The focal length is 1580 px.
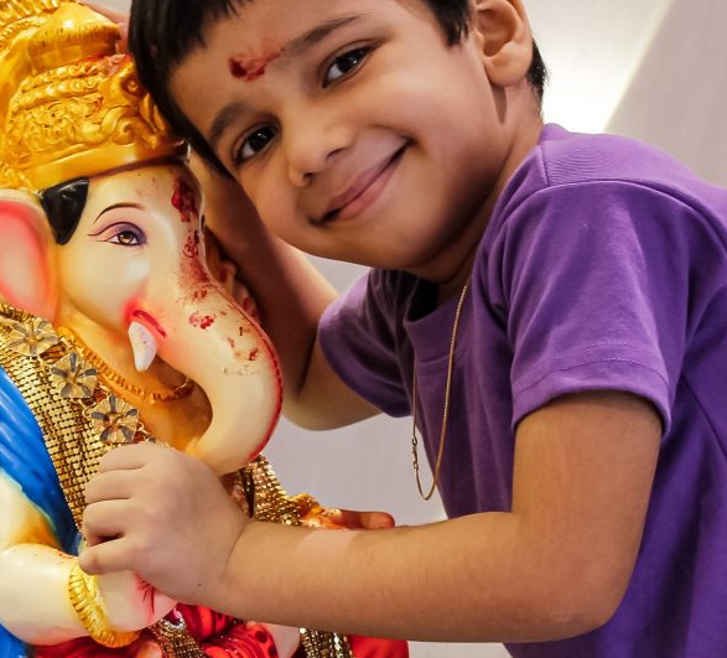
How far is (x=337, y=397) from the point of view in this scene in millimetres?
1186

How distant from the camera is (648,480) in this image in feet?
2.69

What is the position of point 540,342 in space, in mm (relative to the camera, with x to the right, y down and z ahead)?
(91, 7, 818)

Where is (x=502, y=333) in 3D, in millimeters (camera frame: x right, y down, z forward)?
(79, 3, 906)

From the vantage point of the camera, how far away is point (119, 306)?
0.97 metres

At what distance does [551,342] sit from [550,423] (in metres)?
0.04

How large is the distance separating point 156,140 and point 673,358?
1.12 ft

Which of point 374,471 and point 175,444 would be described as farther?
point 374,471

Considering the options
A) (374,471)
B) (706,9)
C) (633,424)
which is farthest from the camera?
(706,9)

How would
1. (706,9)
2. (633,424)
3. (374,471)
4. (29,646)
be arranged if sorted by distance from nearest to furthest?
(633,424)
(29,646)
(374,471)
(706,9)

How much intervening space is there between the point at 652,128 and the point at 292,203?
1105 millimetres

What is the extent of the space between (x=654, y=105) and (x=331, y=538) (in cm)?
119

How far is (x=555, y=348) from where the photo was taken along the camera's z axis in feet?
2.64

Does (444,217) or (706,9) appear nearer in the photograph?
(444,217)

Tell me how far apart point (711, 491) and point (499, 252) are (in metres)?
0.19

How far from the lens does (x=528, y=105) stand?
98 cm

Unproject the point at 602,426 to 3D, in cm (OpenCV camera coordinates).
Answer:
(12, 5, 80)

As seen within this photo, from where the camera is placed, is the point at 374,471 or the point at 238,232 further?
the point at 374,471

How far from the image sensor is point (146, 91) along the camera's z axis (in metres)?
0.96

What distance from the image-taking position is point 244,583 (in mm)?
880

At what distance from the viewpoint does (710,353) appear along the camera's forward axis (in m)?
0.91

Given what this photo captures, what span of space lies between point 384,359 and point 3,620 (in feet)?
1.07

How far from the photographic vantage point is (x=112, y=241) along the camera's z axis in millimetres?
963
